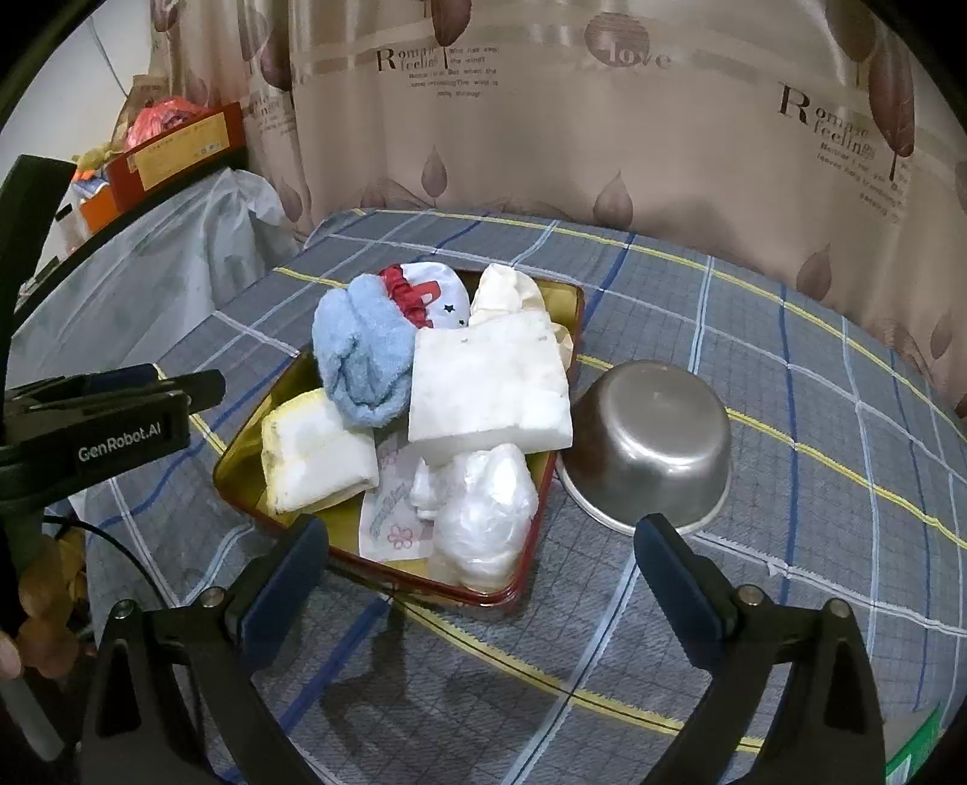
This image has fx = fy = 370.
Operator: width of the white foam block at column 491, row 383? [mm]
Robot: 70
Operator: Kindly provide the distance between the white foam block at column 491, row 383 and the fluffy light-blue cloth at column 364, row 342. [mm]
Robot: 69
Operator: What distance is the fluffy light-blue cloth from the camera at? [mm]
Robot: 179
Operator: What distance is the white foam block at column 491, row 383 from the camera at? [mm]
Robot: 164
